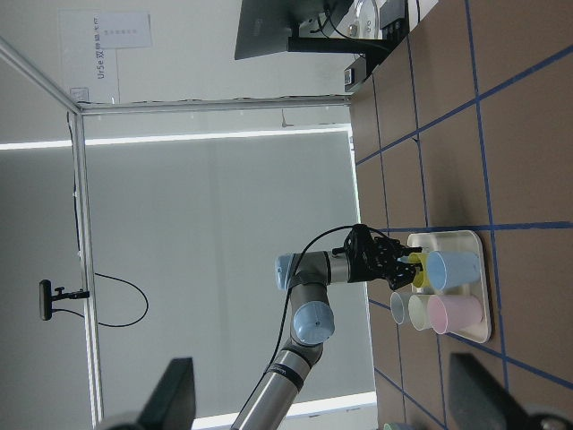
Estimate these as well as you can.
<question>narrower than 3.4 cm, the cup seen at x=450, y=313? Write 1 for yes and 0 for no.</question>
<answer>0</answer>
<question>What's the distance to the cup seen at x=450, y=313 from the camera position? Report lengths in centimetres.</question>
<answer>78.8</answer>
